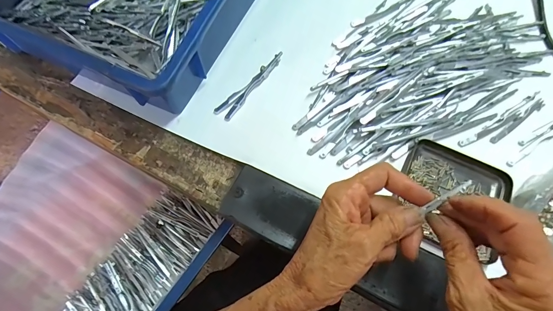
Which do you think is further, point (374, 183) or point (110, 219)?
point (110, 219)

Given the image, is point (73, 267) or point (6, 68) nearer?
point (6, 68)

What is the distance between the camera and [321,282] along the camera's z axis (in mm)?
196

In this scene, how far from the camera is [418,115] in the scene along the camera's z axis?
1.074 feet

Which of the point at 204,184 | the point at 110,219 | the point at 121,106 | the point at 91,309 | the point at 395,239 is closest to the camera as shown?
the point at 395,239

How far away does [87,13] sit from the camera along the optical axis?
14.55 inches

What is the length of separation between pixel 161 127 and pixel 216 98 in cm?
6.7

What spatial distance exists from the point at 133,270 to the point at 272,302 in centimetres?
29.5

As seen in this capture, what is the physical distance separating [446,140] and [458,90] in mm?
65

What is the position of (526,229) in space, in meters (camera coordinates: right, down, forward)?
(0.137, 0.041, 0.170)

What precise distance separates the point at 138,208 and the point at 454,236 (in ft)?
1.414

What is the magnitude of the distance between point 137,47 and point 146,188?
21.8 centimetres

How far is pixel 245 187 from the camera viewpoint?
29.7 centimetres

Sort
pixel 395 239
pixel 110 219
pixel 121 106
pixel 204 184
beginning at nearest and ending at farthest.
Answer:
pixel 395 239 < pixel 204 184 < pixel 121 106 < pixel 110 219

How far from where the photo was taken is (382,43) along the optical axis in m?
0.366

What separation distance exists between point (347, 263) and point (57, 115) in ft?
1.134

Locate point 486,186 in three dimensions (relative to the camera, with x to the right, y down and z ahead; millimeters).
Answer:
(209, 31, 308)

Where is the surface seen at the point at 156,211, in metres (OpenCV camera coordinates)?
(-0.176, 0.083, 0.455)

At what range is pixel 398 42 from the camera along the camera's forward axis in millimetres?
361

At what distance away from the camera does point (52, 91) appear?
0.357m

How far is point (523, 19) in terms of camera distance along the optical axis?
0.392 meters

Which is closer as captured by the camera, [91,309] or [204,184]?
[204,184]

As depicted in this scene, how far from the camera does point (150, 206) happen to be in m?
0.473
